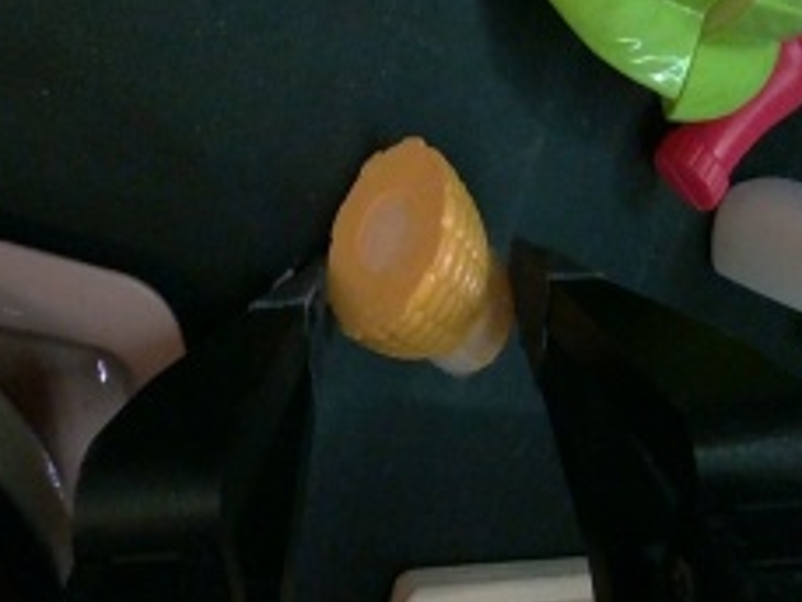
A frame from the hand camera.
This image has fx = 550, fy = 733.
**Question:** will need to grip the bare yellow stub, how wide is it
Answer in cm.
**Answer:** 3.9 cm

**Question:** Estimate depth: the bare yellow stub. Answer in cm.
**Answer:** 12.0 cm

